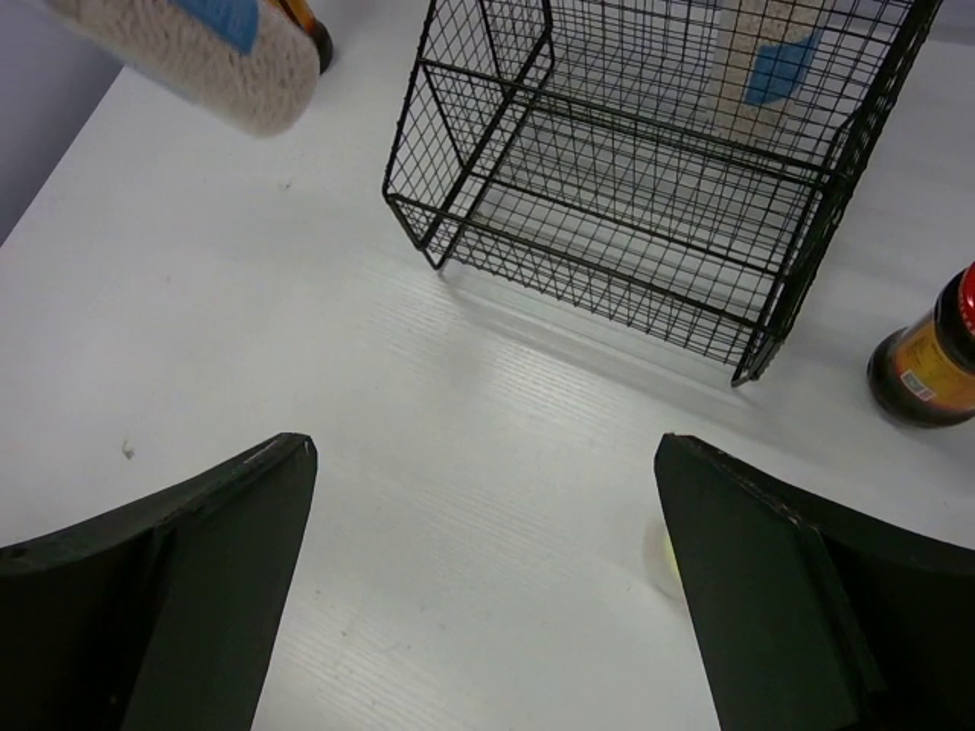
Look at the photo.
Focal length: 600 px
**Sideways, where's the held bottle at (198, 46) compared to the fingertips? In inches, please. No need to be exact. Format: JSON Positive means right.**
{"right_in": -5}

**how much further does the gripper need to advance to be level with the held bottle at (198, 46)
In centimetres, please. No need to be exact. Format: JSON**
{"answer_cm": 17}

